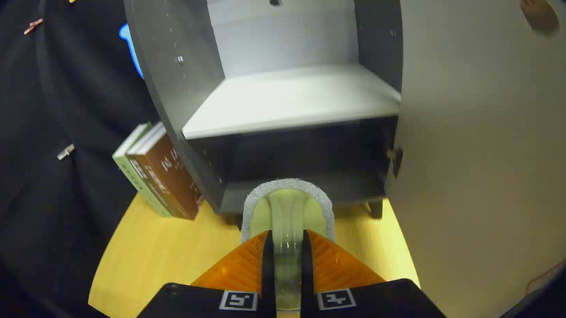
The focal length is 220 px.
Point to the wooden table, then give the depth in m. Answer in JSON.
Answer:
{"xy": [160, 255], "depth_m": 0.476}

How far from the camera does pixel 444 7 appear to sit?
118 mm

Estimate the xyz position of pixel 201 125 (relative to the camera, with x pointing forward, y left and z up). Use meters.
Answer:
(0.327, 0.126, 0.057)

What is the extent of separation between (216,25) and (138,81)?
41.2 cm

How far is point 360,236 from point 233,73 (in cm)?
53.7

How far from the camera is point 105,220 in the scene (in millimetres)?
797

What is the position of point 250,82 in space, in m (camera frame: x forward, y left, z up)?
(0.463, 0.073, 0.191)

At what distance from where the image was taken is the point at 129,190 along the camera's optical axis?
0.900 meters

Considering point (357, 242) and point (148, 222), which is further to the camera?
point (148, 222)

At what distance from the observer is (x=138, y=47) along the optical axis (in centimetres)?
21.2

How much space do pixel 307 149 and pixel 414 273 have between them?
0.419 metres

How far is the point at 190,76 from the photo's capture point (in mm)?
349

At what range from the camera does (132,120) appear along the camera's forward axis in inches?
28.10

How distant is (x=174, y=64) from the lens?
0.296m

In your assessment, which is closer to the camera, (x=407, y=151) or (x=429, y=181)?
(x=429, y=181)

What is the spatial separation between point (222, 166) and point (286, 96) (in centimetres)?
22.8

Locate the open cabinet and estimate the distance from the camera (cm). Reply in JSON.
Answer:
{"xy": [283, 105], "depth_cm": 34.2}

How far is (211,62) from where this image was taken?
0.436 meters

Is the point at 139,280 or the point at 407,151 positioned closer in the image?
the point at 407,151

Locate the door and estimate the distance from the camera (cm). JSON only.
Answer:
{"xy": [482, 125], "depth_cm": 12.9}
